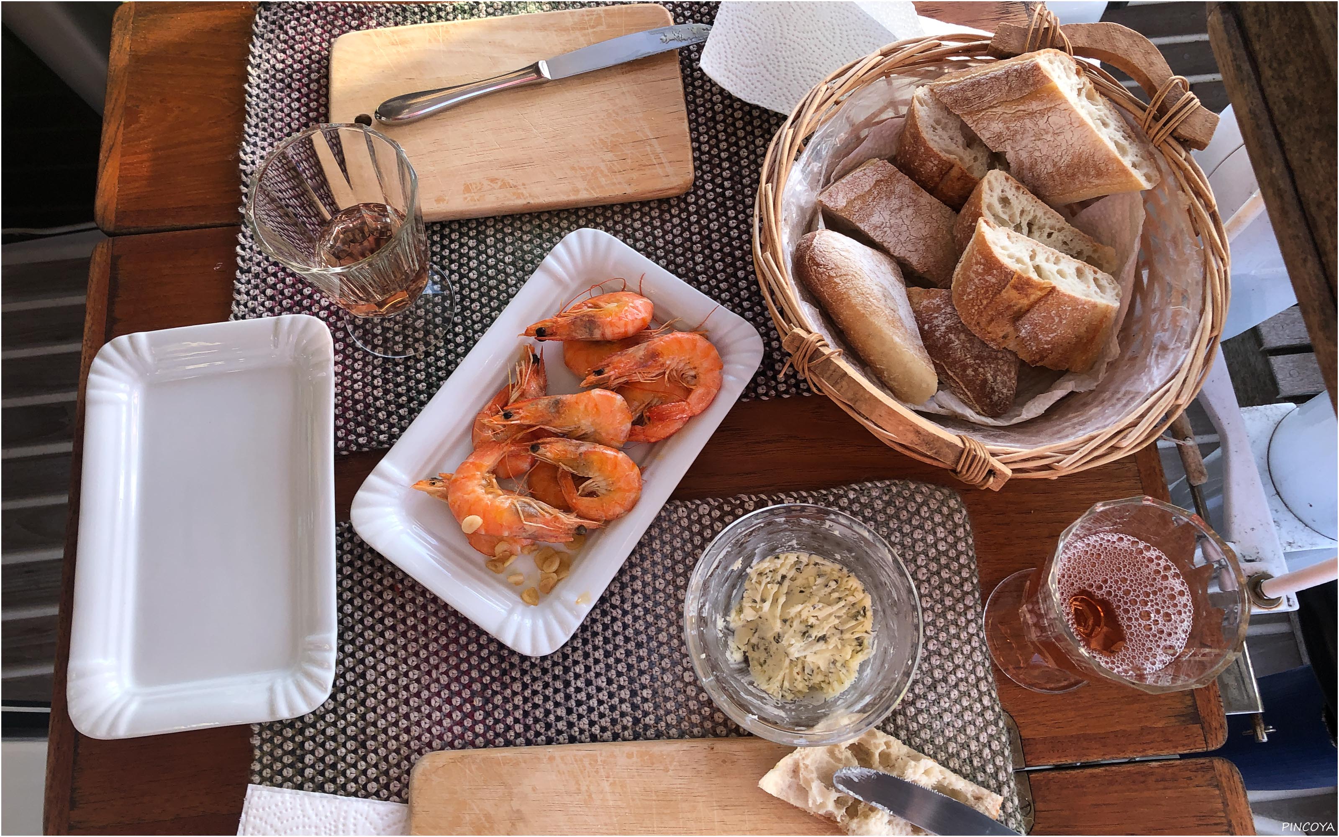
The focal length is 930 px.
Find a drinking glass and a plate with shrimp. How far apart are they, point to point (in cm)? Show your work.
Drinking glass: pixel (1122, 604), depth ≈ 46.8 cm
Plate with shrimp: pixel (557, 442), depth ≈ 49.2 cm
Offset across the image ≈ 29.8 cm
Depth offset = 49.2 - 46.8 = 2.4 cm
Straight-line distance = √(offset across the image² + depth offset²) = √(29.8² + 2.4²) = 29.9 cm
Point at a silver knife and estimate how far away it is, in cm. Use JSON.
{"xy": [545, 71], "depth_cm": 56.5}
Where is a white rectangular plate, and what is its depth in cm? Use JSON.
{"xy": [450, 442], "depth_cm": 51.0}
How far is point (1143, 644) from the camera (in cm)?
46.0
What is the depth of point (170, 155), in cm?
57.2
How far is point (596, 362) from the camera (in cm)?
51.4
